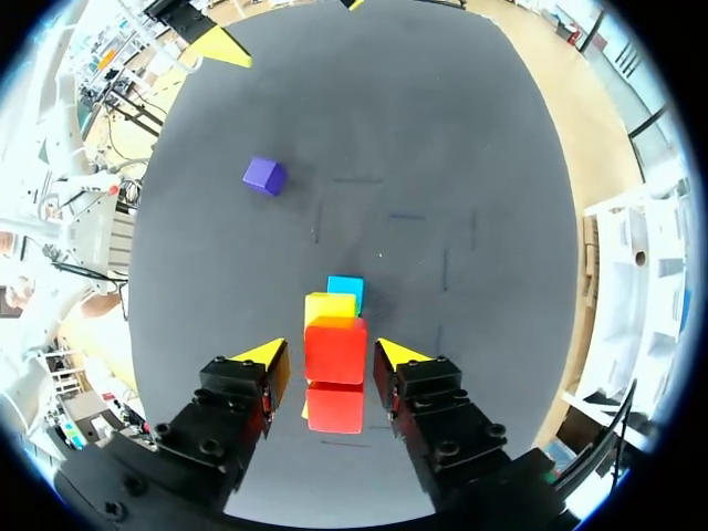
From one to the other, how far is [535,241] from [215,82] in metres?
0.548

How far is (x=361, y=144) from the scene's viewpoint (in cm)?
23.8

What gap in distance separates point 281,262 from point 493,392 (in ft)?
0.950

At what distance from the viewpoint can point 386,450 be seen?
20.7cm

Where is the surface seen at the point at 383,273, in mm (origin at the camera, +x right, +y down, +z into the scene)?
(43, 16, 226)

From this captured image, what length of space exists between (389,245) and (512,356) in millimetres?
199

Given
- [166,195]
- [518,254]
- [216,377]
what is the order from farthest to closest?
[166,195] > [518,254] > [216,377]

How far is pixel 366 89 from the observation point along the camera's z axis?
24.3 cm

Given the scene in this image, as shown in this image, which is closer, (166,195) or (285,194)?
(285,194)

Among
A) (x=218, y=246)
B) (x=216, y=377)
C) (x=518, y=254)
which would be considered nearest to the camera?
(x=216, y=377)

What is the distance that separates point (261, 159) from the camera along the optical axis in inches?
8.68

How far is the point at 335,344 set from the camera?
109 mm

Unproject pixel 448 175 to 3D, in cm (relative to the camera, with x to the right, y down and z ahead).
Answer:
(11.8, -8.9, 22.3)

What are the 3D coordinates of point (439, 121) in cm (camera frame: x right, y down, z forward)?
(12.1, -16.5, 22.8)

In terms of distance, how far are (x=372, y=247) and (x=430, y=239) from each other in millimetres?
60

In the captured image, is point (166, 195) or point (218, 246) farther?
point (166, 195)

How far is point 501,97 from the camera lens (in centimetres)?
21.6

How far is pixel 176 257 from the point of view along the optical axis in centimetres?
26.2

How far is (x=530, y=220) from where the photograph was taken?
0.670 ft

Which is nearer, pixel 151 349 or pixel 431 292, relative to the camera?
pixel 431 292

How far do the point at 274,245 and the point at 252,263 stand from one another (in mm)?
33

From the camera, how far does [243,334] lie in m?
0.240

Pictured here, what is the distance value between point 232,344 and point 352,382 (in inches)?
7.57
